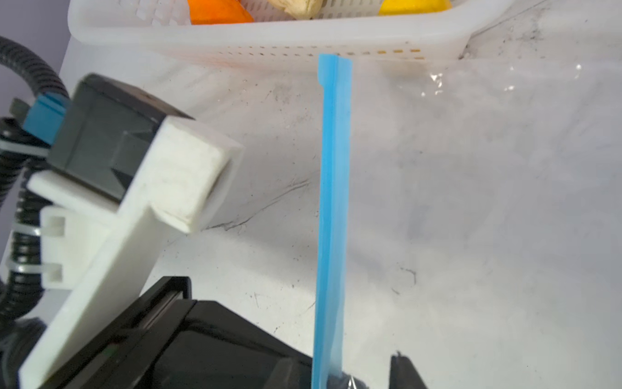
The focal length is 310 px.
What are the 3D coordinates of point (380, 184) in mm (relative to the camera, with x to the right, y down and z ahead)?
(56, -7, 240)

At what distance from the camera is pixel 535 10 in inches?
8.24

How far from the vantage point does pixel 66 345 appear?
0.102m

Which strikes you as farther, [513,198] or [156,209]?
[513,198]

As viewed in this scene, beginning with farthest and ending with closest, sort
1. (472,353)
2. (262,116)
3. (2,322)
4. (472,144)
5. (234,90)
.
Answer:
(234,90), (262,116), (472,144), (472,353), (2,322)

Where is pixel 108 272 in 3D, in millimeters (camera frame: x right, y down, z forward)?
(-62, 22, 102)

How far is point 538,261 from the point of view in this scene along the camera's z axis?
0.182 meters

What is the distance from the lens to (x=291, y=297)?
25.8 cm

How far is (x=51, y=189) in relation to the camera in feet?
0.324

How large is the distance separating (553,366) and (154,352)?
210 millimetres

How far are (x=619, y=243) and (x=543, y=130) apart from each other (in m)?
0.078

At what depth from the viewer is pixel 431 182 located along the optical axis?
0.222 metres

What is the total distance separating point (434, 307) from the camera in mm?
206

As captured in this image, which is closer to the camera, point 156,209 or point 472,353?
point 156,209

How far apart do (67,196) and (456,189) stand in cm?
21.0

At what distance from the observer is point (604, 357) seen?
0.160 meters

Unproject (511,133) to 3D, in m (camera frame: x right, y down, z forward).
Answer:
(0.140, -0.040, 0.202)

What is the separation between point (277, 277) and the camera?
268mm

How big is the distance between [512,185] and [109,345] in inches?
9.00

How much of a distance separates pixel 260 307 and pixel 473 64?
25.1 cm

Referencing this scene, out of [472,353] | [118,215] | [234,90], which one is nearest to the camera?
[118,215]

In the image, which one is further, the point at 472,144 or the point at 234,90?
the point at 234,90

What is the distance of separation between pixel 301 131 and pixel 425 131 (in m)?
0.109
